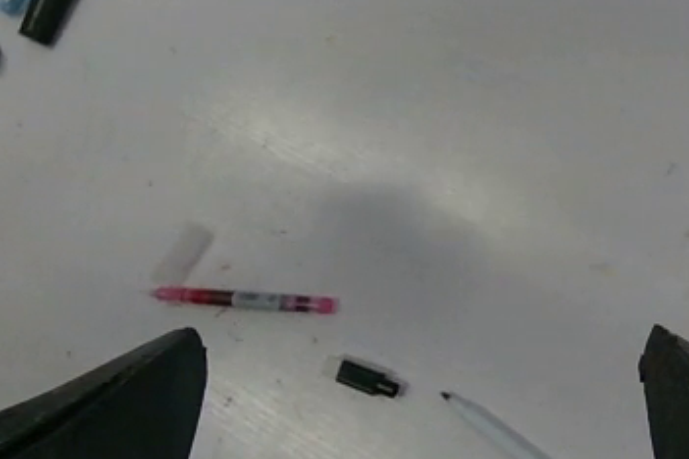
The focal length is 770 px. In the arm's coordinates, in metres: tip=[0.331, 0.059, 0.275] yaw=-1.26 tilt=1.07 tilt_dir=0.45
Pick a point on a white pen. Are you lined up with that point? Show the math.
White pen: at (491, 428)
Spot straight below the gripper: (566, 378)
Error right in the image ≈ -0.040 m
Error up in the image ≈ -0.026 m
Image right, in the arm's axes = (cos(yaw), sin(yaw)) = (cos(-1.26), sin(-1.26)) = (0.306, -0.952)
Image up, in the arm's axes = (-sin(yaw), cos(yaw)) = (0.952, 0.306)
Move = error right · image right + error up · image up = -0.040 · (0.306, -0.952) + (-0.026) · (0.952, 0.306) = (-0.037, 0.030) m
Target = tip + move = (0.331, 0.059) + (-0.037, 0.030) = (0.294, 0.089) m
Distance to move = √((-0.037)² + 0.030²) = 0.048 m
Lined up (within 0.02 m)? 0.048 ≥ 0.02, so no
